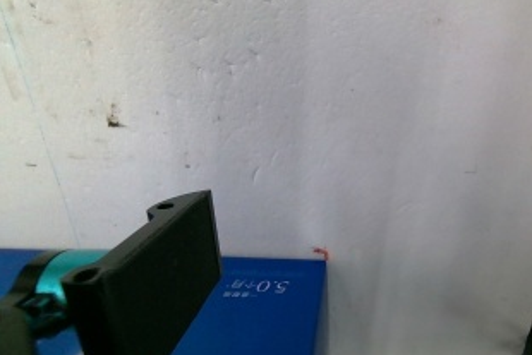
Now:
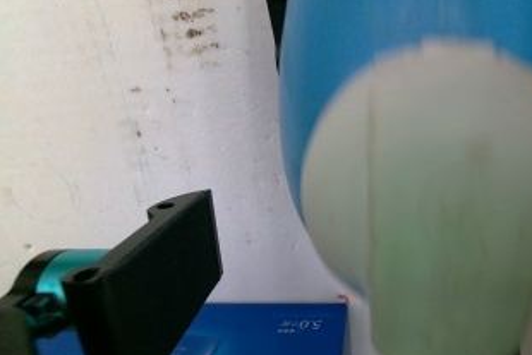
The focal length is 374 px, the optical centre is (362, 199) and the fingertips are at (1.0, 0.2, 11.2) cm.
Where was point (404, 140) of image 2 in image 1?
out of view
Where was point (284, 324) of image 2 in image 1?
[234, 286]
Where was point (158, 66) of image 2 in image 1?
out of view
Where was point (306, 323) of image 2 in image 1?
[266, 284]
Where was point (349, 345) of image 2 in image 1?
[326, 315]
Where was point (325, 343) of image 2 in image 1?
[295, 313]
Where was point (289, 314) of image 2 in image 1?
[244, 272]
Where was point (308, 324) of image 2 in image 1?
[269, 286]
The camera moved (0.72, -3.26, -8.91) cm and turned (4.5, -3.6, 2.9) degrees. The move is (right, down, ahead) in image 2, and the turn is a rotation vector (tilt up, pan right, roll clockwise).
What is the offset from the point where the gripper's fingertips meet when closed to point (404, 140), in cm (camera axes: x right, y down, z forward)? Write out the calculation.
In image 1: out of view, so can't triangulate
Depth: about 9.1 cm
Right of the camera = (x - centre x) * depth / focal length = (404 - 362) * 9.1 / 374 = 1.0 cm
Down from the camera = (y - centre y) * depth / focal length = (140 - 199) * 9.1 / 374 = -1.4 cm
From the fingertips = (right, down, depth) - fingertips = (1.0, -1.4, 9.1) - (1.0, 0.2, 11.2) = (0.0, -1.6, -2.1) cm
Between the fingers? no
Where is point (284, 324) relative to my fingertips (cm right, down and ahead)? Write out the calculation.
In image 1: (234, 286)
Lens distortion: small
Corrected for the turn = (234, 286) rotated by (-4.5, 3.6, -2.9) degrees = (263, 321)
Shift in x = 263 - 284 = -21 px
Pixels from centre = 263 - 362 = -99 px
Depth = (focal length * move right - pixels from centre * move ahead) / shift = (374 * 0.72 - (-99) * (-8.91)) / (-21) = (269.28 - 882.09) / (-21) = -612.81 / (-21) = 29.2 cm
Right of the camera: about -6.2 cm
Down from the camera: about 9.9 cm
From the fingertips = (right, down, depth) - fingertips = (-6.2, 9.9, 29.2) - (1.0, 0.2, 11.2) = (-7.2, 9.7, 18.0) cm
Between the fingers? no
